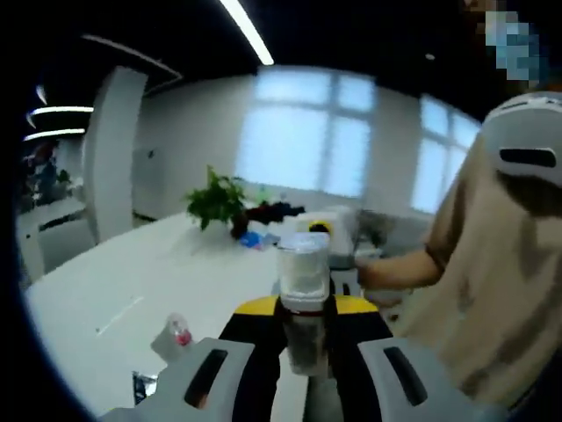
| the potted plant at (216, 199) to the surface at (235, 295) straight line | 0.55 meters |
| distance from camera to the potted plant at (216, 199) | 0.93 meters |
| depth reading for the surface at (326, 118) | 2.06 meters |
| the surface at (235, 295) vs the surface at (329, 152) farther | the surface at (329, 152) |
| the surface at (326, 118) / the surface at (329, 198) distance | 1.01 meters |
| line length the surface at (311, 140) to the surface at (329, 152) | 0.27 meters |
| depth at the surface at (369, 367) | 0.05 meters |
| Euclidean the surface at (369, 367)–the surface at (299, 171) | 2.29 meters |
